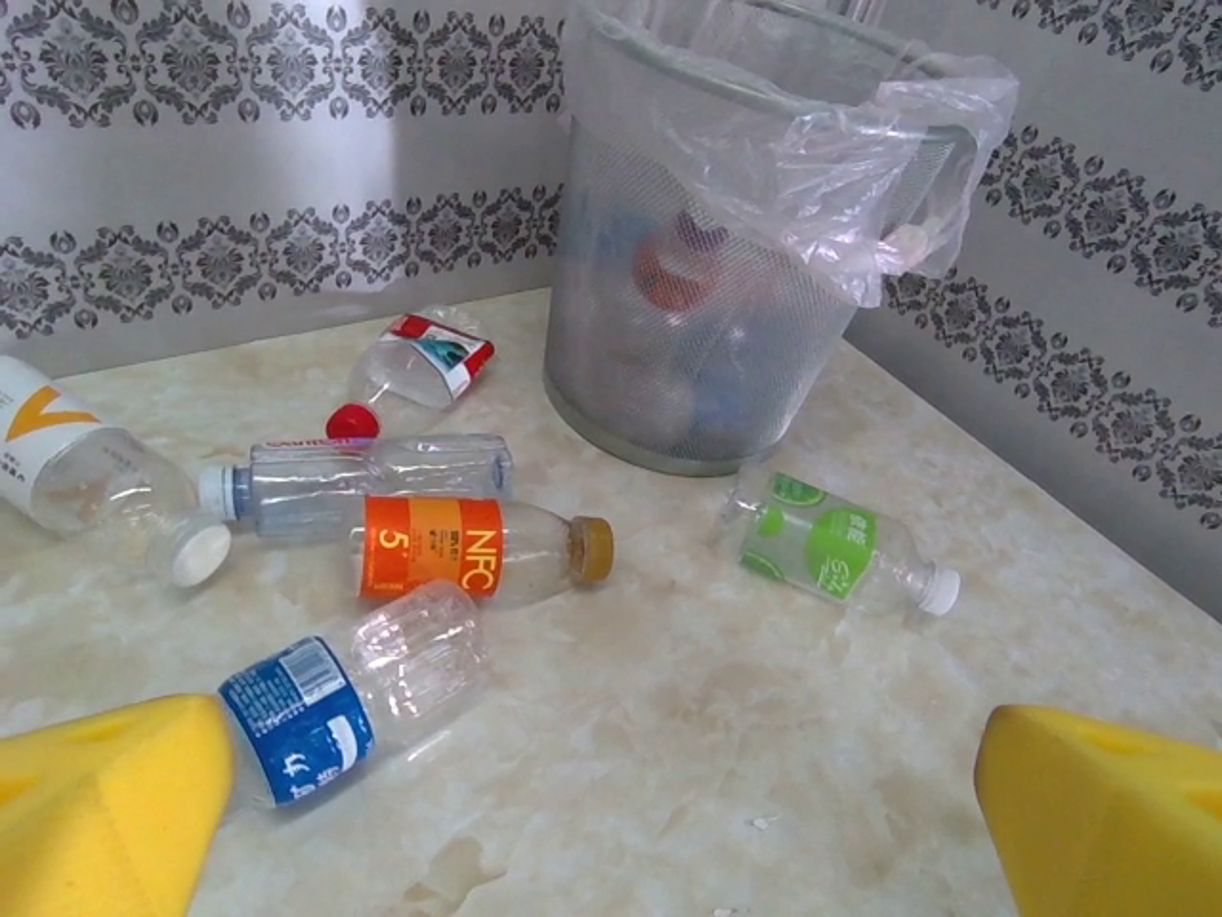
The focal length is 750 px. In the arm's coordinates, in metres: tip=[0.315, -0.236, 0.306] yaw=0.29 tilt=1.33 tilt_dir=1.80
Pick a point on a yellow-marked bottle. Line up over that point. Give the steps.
Yellow-marked bottle: pixel (58, 459)
Going straight down, the gripper lands: below the image
Error right in the image ≈ -0.244 m
Error up in the image ≈ 0.251 m
Image right, in the arm's axes = (cos(yaw), sin(yaw)) = (cos(0.29), sin(0.29)) = (0.958, 0.286)
Image up, in the arm's axes = (-sin(yaw), cos(yaw)) = (-0.286, 0.958)
Move = error right * image right + error up * image up = -0.244 * (0.958, 0.286) + 0.251 * (-0.286, 0.958) = (-0.306, 0.171) m
Target = tip + move = (0.315, -0.236) + (-0.306, 0.171) = (0.009, -0.065) m
Length of the move = sqrt((-0.306)^2 + 0.171^2) = 0.351 m
Lined up to begin with (within 0.02 m)? 0.351 >= 0.02, so no
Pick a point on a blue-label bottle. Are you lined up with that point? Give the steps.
Blue-label bottle: pixel (325, 703)
Going straight down, the gripper lands: below the image
Error right in the image ≈ -0.072 m
Error up in the image ≈ 0.132 m
Image right, in the arm's axes = (cos(yaw), sin(yaw)) = (cos(0.29), sin(0.29)) = (0.958, 0.286)
Image up, in the arm's axes = (-sin(yaw), cos(yaw)) = (-0.286, 0.958)
Move = error right * image right + error up * image up = -0.072 * (0.958, 0.286) + 0.132 * (-0.286, 0.958) = (-0.107, 0.106) m
Target = tip + move = (0.315, -0.236) + (-0.107, 0.106) = (0.208, -0.130) m
Length of the move = sqrt((-0.107)^2 + 0.106^2) = 0.151 m
Lined up (within 0.02 m)? 0.151 >= 0.02, so no
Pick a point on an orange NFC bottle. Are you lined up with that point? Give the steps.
Orange NFC bottle: pixel (468, 551)
Going straight down, the gripper lands: below the image
Error right in the image ≈ -0.022 m
Error up in the image ≈ 0.236 m
Image right, in the arm's axes = (cos(yaw), sin(yaw)) = (cos(0.29), sin(0.29)) = (0.958, 0.286)
Image up, in the arm's axes = (-sin(yaw), cos(yaw)) = (-0.286, 0.958)
Move = error right * image right + error up * image up = -0.022 * (0.958, 0.286) + 0.236 * (-0.286, 0.958) = (-0.089, 0.220) m
Target = tip + move = (0.315, -0.236) + (-0.089, 0.220) = (0.226, -0.016) m
Length of the move = sqrt((-0.089)^2 + 0.220^2) = 0.237 m
Lined up (within 0.02 m)? 0.237 >= 0.02, so no
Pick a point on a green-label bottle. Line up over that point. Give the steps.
Green-label bottle: pixel (831, 545)
Going straight down, the gripper lands: below the image
Error right in the image ≈ 0.203 m
Error up in the image ≈ 0.284 m
Image right, in the arm's axes = (cos(yaw), sin(yaw)) = (cos(0.29), sin(0.29)) = (0.958, 0.286)
Image up, in the arm's axes = (-sin(yaw), cos(yaw)) = (-0.286, 0.958)
Move = error right * image right + error up * image up = 0.203 * (0.958, 0.286) + 0.284 * (-0.286, 0.958) = (0.113, 0.330) m
Target = tip + move = (0.315, -0.236) + (0.113, 0.330) = (0.428, 0.094) m
Length of the move = sqrt(0.113^2 + 0.330^2) = 0.349 m
Lined up to begin with (within 0.02 m)? 0.349 >= 0.02, so no
